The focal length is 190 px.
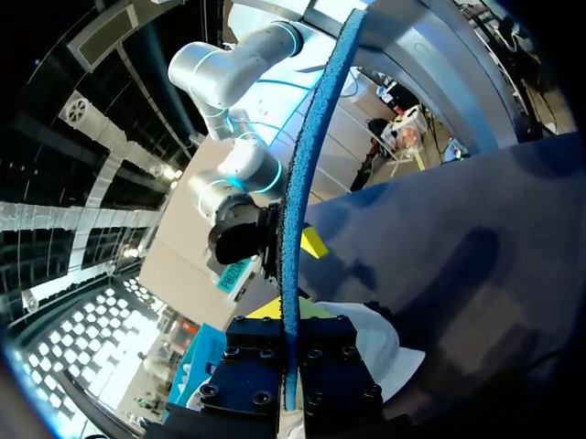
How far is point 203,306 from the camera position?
2.238 metres

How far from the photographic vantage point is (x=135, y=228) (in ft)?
16.300

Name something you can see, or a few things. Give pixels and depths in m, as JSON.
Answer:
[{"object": "shoe", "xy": [377, 332], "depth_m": 0.131}, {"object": "insole", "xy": [302, 183], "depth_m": 0.061}]

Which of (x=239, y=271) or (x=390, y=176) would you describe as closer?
(x=239, y=271)

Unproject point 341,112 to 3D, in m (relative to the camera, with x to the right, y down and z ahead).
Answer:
(0.675, -1.518, 2.277)

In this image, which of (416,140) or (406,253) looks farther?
(416,140)

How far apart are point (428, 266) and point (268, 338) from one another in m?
0.219

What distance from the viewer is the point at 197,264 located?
2189mm

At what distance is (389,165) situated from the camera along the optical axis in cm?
195.9

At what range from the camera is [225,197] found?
332 mm

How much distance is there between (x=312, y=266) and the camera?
1.598ft

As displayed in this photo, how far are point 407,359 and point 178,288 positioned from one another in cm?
269.9

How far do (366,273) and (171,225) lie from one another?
239.8 centimetres

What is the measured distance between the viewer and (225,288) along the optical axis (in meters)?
1.670

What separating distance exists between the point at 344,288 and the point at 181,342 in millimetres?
4512

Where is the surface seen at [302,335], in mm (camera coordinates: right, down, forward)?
(5, 47, 72)

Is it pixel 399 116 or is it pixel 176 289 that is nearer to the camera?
pixel 399 116

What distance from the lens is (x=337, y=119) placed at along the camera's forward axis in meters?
2.281
